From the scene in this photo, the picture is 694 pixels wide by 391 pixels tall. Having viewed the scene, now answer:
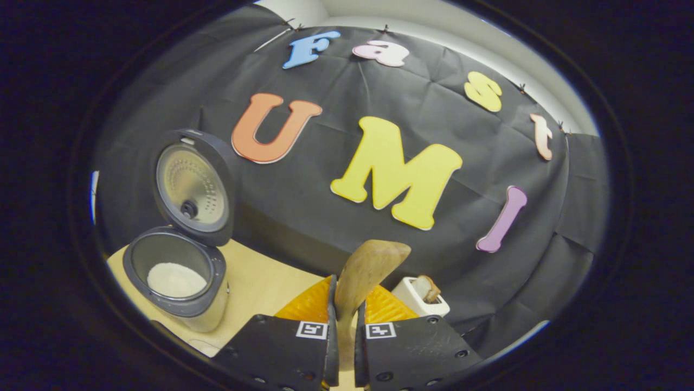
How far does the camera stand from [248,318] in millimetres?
304

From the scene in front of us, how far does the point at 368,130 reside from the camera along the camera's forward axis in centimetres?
50.8

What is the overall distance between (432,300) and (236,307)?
1.788 feet

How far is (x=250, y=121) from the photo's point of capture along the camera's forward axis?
0.53 m

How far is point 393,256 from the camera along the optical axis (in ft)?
0.28

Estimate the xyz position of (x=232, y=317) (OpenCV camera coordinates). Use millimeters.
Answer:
(-262, 278, 277)

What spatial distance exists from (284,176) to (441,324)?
57.9cm

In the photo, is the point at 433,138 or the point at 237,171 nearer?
the point at 237,171

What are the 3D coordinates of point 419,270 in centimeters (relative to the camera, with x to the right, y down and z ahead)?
(27.1, 23.8, 57.9)

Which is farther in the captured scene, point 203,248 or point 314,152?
point 314,152

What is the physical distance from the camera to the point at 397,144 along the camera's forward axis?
505 mm

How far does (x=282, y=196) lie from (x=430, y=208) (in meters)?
0.48

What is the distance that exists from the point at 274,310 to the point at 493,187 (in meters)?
0.83

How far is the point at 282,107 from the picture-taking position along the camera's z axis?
1.706ft

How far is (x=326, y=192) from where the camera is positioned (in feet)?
1.80

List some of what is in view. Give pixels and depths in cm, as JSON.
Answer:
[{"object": "spoon", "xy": [364, 271], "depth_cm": 8.8}]

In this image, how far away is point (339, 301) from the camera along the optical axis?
0.09 meters

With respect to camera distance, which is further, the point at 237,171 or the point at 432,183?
the point at 432,183
